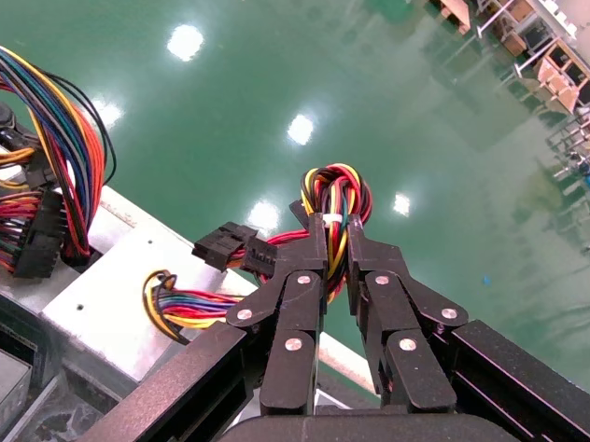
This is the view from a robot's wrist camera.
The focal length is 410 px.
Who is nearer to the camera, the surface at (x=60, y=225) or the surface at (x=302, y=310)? the surface at (x=302, y=310)
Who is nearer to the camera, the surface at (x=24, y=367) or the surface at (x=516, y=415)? the surface at (x=516, y=415)
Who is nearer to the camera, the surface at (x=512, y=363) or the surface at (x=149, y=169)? the surface at (x=512, y=363)
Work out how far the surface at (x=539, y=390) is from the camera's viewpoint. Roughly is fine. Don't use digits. eight centimetres
